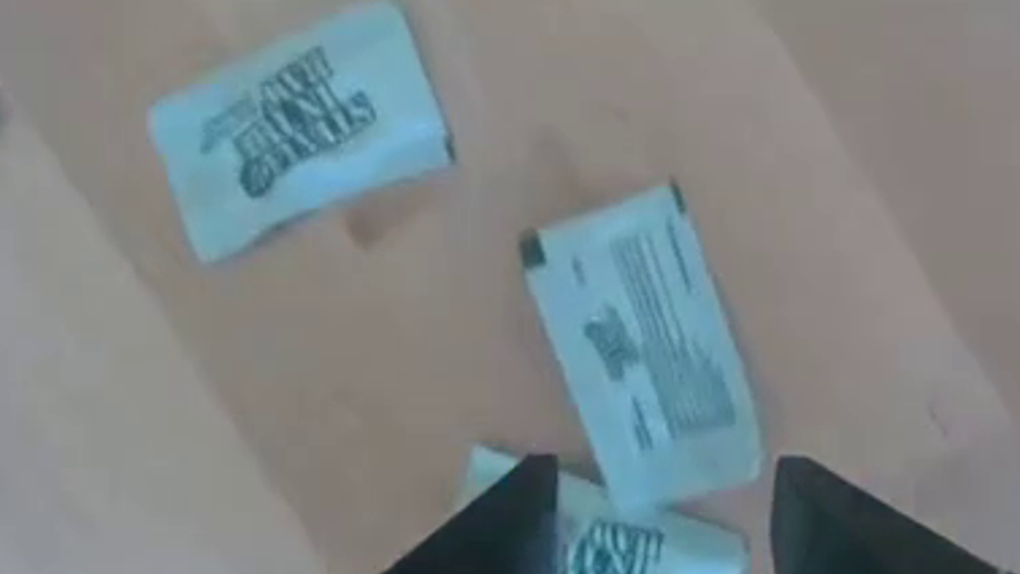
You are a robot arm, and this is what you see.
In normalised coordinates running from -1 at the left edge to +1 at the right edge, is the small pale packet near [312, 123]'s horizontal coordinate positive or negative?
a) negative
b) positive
a
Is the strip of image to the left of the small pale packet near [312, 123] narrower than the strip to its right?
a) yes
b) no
a
